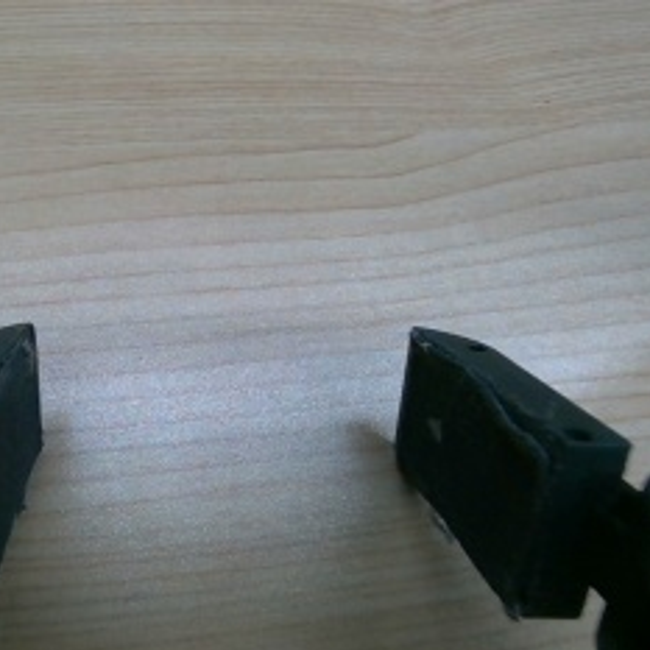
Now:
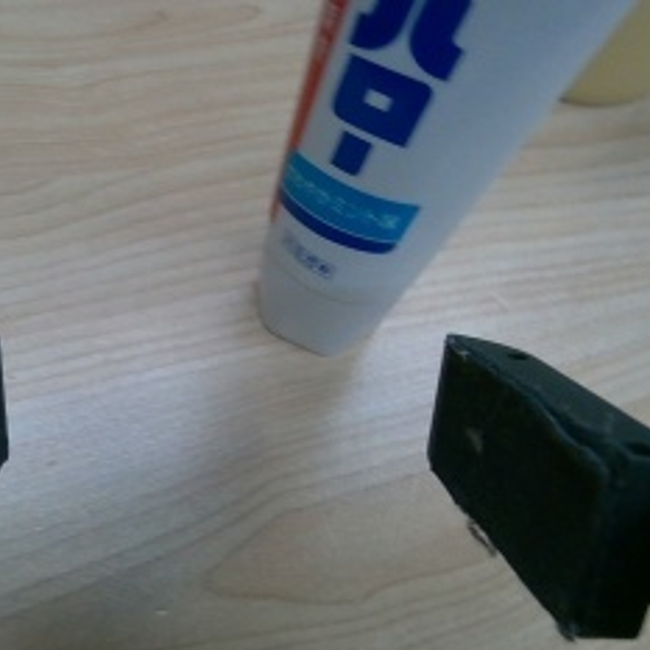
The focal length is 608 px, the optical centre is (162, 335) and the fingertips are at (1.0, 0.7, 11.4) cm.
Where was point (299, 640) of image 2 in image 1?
out of view
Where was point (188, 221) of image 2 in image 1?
[615, 208]
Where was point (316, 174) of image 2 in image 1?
out of view
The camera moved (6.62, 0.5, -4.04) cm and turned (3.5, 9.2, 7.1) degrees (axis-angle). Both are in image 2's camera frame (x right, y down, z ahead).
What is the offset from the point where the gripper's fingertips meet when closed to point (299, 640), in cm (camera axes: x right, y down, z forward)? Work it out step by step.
In image 1: out of view, so can't triangulate
Estimated depth ~ 12.6 cm
Right of the camera = (x - centre x) * depth / focal length = (299 - 162) * 12.6 / 608 = 2.8 cm
Down from the camera = (y - centre y) * depth / focal length = (640 - 335) * 12.6 / 608 = 6.3 cm
From the fingertips = (right, down, depth) - fingertips = (2.8, 6.3, 12.6) - (1.0, 0.7, 11.4) = (1.8, 5.6, 1.2) cm
Between the fingers? no
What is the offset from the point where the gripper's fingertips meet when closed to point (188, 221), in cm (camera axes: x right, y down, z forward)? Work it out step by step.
In image 1: (615, 208)
Lens distortion: small
With the camera's turn undone = (615, 208) rotated by (-3.5, -9.2, -7.1) degrees = (460, 213)
Parallax in x = 460 - 188 = 272 px
Pixels from centre = 460 - 162 = 298 px
Depth = (focal length * move right - pixels from centre * move ahead) / parallax = (608 * 6.62 - 298 * (-4.04)) / 272 = (4024.96 - (-1203.92)) / 272 = 5228.88 / 272 = 19.2 cm
Right of the camera = (x - centre x) * depth / focal length = (188 - 162) * 19.2 / 608 = 0.8 cm
Down from the camera = (y - centre y) * depth / focal length = (221 - 335) * 19.2 / 608 = -3.6 cm
From the fingertips = (right, down, depth) - fingertips = (0.8, -3.6, 19.2) - (1.0, 0.7, 11.4) = (-0.2, -4.3, 7.8) cm
Between the fingers? no
